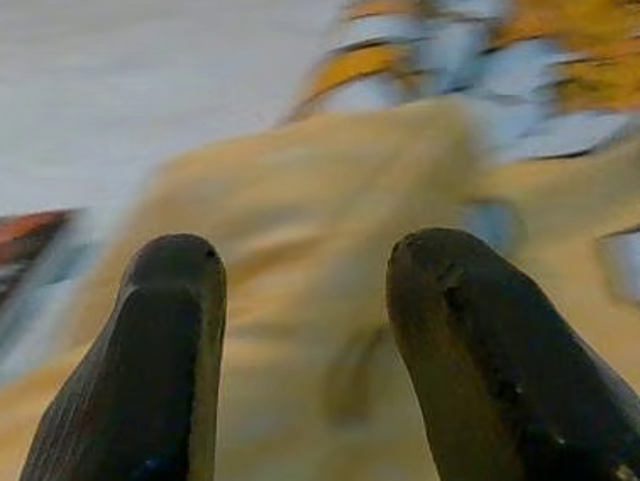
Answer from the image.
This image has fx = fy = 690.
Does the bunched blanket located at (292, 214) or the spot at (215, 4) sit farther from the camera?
The spot at (215, 4)
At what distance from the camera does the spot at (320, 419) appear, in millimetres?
201 mm
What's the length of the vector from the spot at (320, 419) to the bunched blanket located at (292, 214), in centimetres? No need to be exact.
6 cm
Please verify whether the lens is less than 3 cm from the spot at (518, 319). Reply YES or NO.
NO
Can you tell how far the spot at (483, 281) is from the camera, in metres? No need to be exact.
0.08 m
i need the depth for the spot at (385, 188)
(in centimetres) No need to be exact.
23 cm
